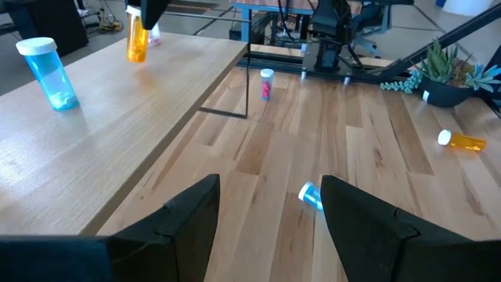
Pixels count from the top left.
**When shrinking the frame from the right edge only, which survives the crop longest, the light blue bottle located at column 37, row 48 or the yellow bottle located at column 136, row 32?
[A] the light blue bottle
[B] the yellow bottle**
A

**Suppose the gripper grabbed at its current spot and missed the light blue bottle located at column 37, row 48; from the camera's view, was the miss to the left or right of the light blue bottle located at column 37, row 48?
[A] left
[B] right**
B

